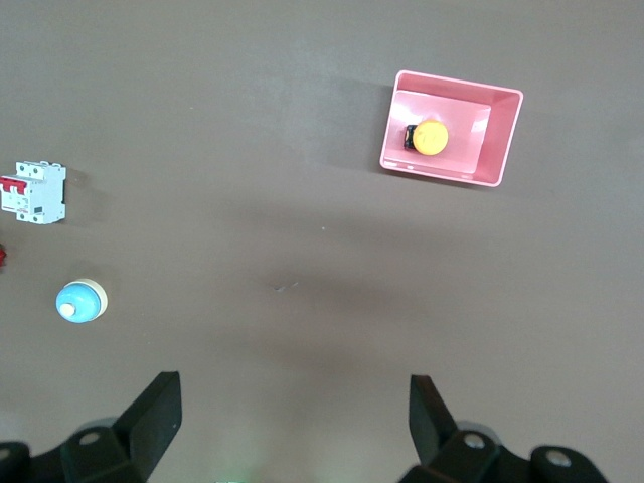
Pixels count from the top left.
Does the yellow button have to move left or right to be centred horizontally in the picture?
=> left
Is a finger opening of 6.2 centimetres too small for the yellow button? Answer yes or no.
=> no
Say right or left: which way should the pink bin near 479,113 move to be centred horizontally in this photo?
=> left
